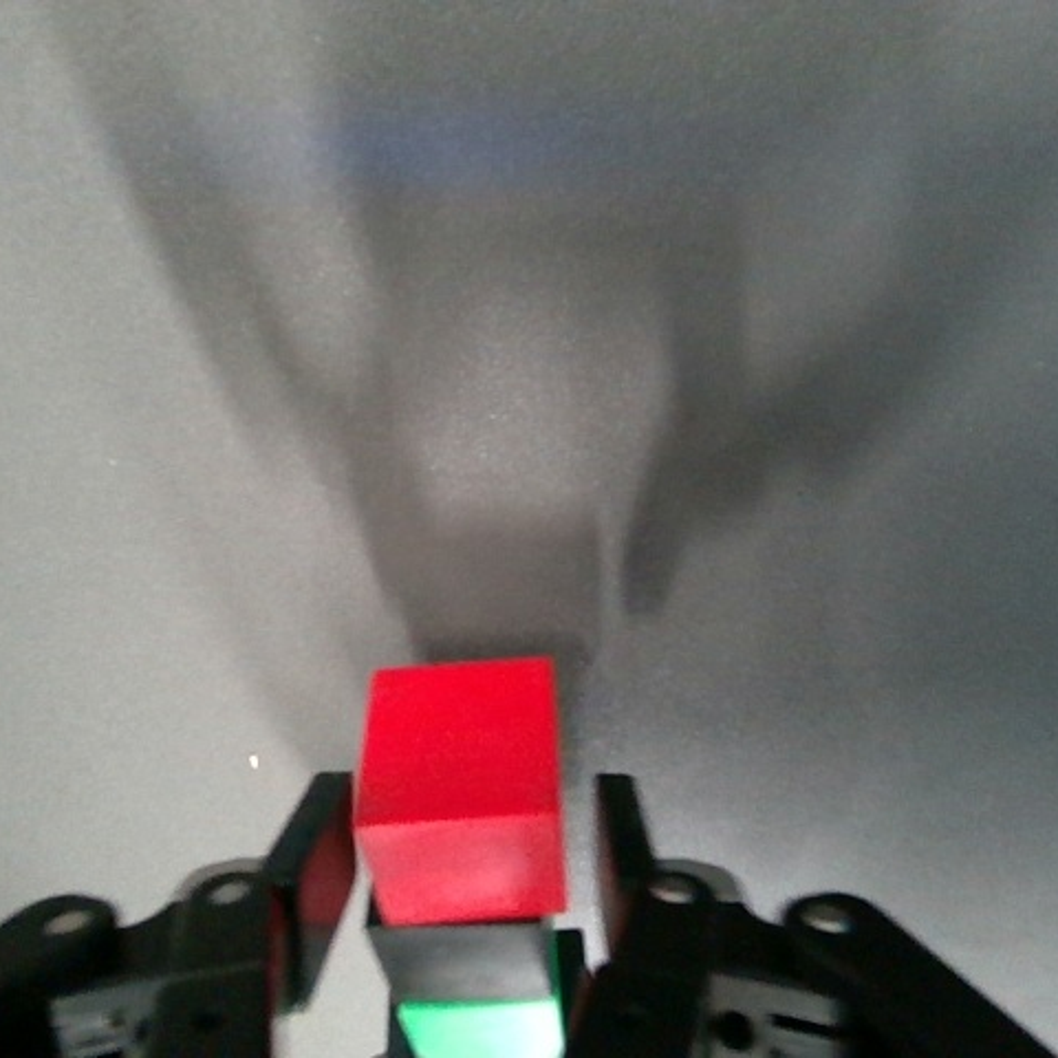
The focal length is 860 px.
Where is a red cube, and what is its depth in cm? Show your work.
Position in the image: (457, 814)
Endpoints: (450, 664), (464, 919)
Size in the image = √((464 − 450)² + (919 − 664)²) = 255 px
Physical size ≈ 4.3 cm
Depth = focal length × physical size ÷ size in the image = 860 × 4.3 ÷ 255 = 14.5 cm
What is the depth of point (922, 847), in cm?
22.5
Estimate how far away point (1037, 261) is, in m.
0.131
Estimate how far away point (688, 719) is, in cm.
19.6
